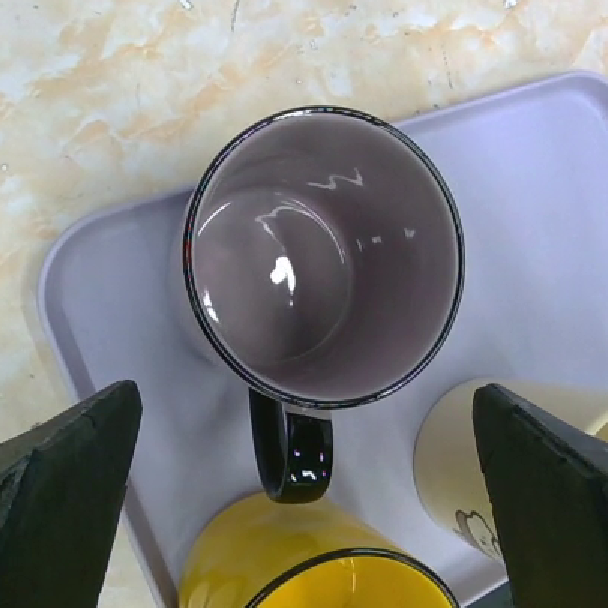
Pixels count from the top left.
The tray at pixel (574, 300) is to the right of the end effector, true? yes
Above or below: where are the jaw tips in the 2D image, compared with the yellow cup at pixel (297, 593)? above
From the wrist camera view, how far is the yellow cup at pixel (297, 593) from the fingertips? 5.3 inches
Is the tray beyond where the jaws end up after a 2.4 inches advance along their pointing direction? yes
